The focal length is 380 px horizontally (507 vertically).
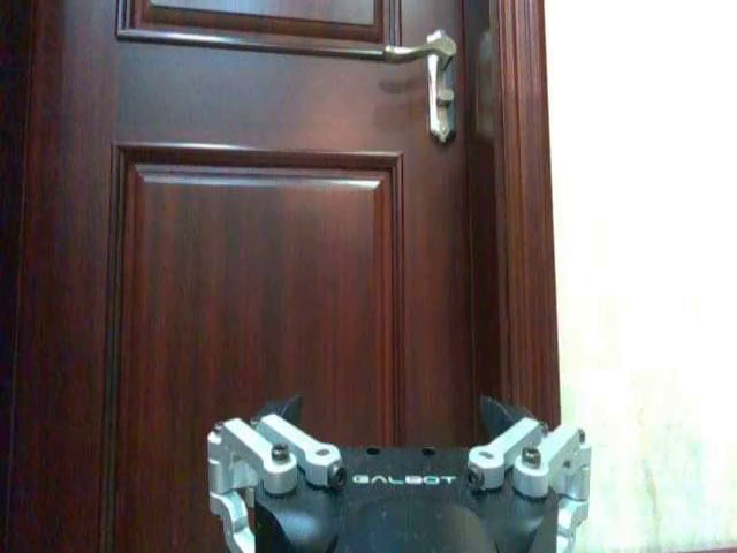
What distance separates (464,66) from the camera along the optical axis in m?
0.65

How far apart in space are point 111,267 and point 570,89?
729 millimetres

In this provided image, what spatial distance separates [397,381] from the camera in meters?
0.61

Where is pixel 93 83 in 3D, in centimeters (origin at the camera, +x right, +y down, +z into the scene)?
(-43.4, -22.8, 57.3)

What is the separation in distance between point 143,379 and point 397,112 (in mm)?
511

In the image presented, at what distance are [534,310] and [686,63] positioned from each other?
41.4 centimetres

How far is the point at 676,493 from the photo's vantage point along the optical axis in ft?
1.78

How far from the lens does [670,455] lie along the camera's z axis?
54.6cm

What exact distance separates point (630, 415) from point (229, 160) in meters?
0.68

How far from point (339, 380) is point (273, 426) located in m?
0.44

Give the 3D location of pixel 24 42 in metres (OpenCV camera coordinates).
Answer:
(-0.509, -0.260, 0.541)

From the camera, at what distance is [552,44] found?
577mm

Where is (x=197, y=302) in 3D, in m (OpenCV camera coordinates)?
(-0.271, 0.026, 0.570)

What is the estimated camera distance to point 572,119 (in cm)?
57.1

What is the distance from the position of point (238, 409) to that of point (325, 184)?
0.30 m

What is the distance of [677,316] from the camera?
1.854ft

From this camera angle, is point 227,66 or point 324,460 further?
point 227,66

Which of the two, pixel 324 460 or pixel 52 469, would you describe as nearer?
pixel 324 460

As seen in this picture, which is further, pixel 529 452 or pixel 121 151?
pixel 121 151

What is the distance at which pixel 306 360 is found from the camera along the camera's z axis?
23.19 inches

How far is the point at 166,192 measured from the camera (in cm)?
57.5
